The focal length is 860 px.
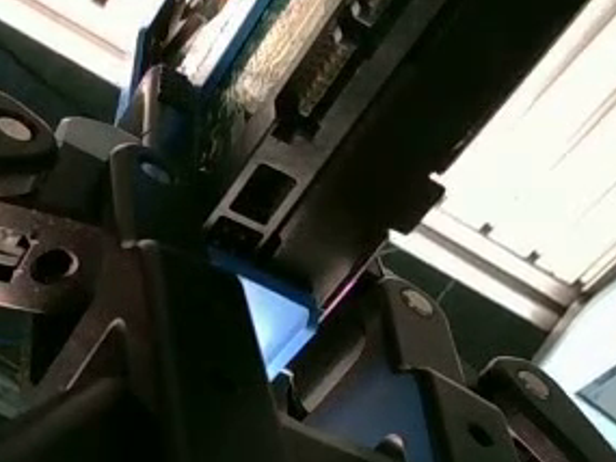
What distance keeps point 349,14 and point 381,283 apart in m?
0.045

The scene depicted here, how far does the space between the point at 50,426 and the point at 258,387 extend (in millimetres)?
22

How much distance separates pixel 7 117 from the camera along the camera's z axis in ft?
0.357

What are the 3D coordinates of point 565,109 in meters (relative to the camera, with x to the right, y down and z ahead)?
(0.148, -0.072, 0.523)

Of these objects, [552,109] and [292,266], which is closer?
[292,266]

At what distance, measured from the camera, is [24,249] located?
0.351ft

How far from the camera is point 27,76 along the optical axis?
52.71 inches

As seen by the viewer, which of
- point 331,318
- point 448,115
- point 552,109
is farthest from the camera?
point 552,109

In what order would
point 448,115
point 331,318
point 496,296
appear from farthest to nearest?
point 496,296 > point 331,318 > point 448,115

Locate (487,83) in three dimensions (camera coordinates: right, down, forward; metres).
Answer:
(0.022, -0.018, 0.110)

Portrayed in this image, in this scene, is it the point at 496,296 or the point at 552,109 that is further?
the point at 496,296

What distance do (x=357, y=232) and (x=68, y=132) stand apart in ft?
0.145

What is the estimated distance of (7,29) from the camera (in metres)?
1.294

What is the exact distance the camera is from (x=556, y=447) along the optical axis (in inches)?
4.78

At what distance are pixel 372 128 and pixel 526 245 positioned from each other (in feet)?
1.581

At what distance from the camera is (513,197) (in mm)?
555

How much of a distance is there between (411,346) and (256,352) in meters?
0.035

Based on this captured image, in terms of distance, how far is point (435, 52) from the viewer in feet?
0.352

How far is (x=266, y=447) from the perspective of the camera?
8.1 cm

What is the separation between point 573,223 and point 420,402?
0.489 meters

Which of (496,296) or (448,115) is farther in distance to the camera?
(496,296)

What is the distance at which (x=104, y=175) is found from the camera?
0.379 feet

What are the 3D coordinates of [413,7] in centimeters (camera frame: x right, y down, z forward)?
(1.2, -2.7, 10.5)
